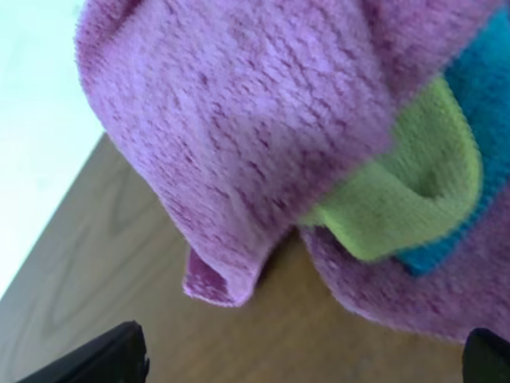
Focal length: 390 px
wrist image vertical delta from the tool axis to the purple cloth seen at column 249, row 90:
6.0 cm up
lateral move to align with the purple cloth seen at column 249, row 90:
1.2 cm to the left
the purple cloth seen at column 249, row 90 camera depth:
8.8 cm
